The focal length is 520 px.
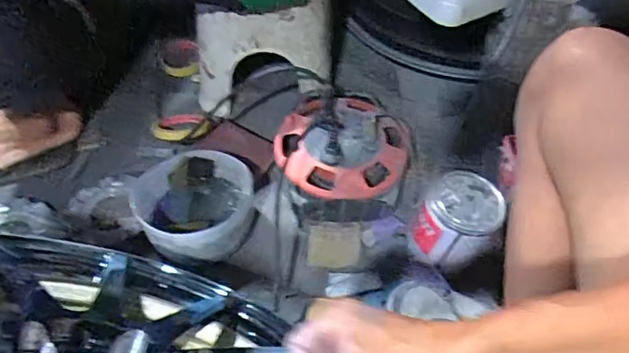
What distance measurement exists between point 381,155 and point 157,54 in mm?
472

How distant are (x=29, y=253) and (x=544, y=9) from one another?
63.2 cm

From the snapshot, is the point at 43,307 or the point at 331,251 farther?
the point at 331,251

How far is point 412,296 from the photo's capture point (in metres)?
0.69

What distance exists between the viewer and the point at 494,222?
26.54 inches

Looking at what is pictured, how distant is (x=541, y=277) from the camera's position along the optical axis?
1.710ft

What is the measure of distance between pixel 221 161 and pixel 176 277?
0.21 meters

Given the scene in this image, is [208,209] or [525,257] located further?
[208,209]

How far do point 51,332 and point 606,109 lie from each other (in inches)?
19.91

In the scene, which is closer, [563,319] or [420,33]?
[563,319]

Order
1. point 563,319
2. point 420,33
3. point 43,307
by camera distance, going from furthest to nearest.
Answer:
point 420,33 > point 43,307 > point 563,319

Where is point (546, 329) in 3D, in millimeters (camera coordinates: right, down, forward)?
(148, 98, 332)

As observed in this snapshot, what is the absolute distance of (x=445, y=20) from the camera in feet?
2.12

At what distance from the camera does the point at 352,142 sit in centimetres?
78.0

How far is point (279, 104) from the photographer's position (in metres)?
0.92

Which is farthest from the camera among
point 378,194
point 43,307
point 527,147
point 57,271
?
point 378,194

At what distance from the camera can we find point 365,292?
73.4cm

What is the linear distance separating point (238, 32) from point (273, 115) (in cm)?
17.6

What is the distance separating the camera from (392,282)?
2.420ft

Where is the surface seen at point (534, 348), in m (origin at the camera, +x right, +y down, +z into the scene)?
(0.140, 0.109, 0.333)

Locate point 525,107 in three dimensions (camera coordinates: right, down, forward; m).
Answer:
(0.197, -0.065, 0.488)

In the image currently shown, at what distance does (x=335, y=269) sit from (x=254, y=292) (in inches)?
4.77

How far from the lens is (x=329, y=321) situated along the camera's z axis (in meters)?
0.38
